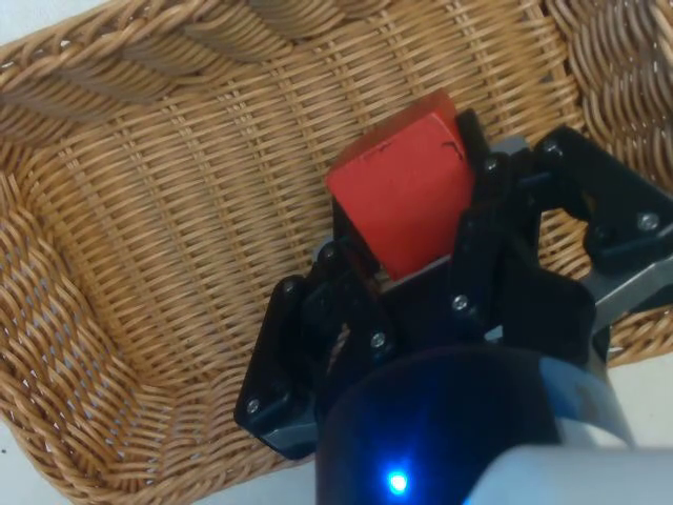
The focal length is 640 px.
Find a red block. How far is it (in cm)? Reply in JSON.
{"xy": [403, 181], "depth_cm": 18.9}
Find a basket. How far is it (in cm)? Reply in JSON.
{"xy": [174, 130], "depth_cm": 28.2}
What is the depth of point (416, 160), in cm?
18.5
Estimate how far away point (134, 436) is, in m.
0.302
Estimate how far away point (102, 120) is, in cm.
27.9
